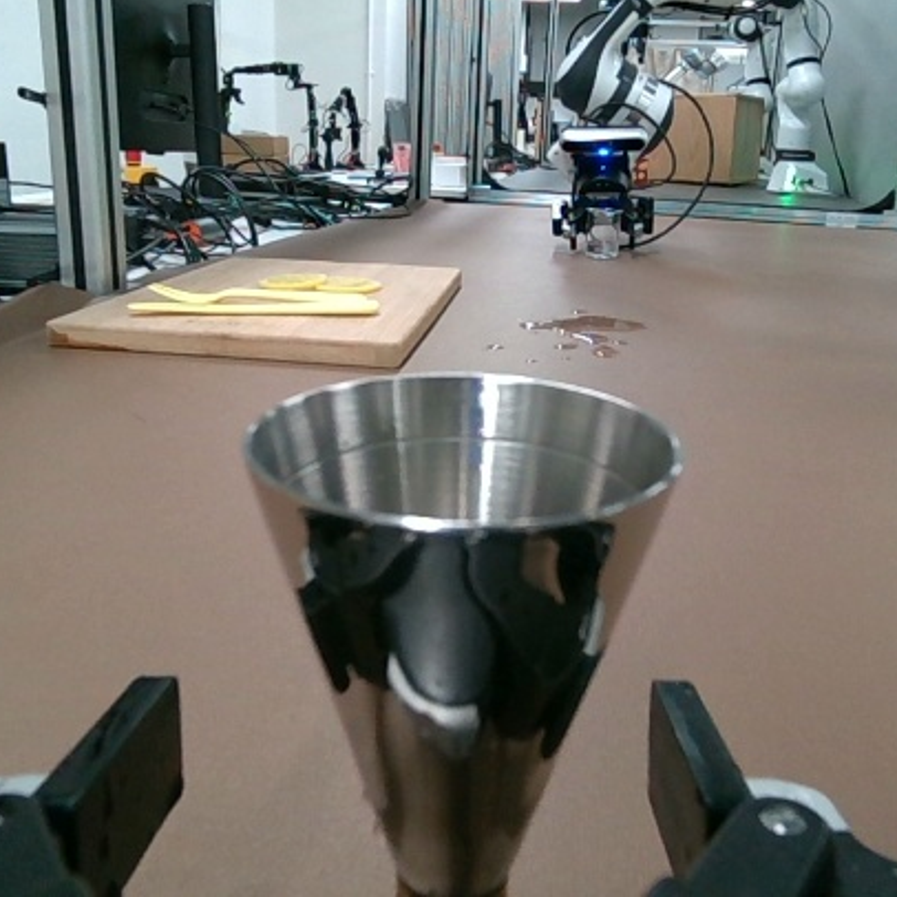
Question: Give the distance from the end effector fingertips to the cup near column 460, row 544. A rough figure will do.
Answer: about 10 centimeters

